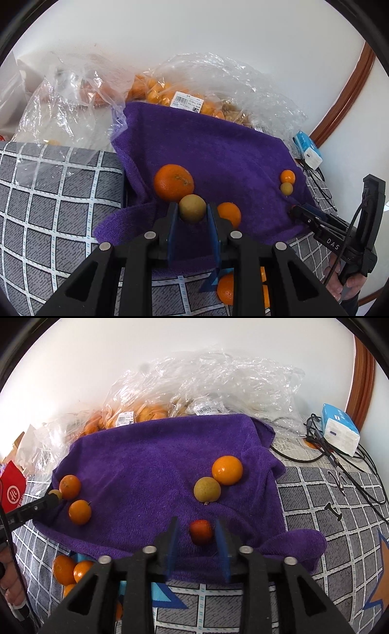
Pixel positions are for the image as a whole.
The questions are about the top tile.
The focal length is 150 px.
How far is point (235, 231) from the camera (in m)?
0.079
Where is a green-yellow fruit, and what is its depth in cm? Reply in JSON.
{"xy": [192, 208], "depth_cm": 11.3}
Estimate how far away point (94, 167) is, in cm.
14.2
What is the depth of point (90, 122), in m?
0.153
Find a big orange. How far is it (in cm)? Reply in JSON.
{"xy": [174, 182], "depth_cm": 13.7}
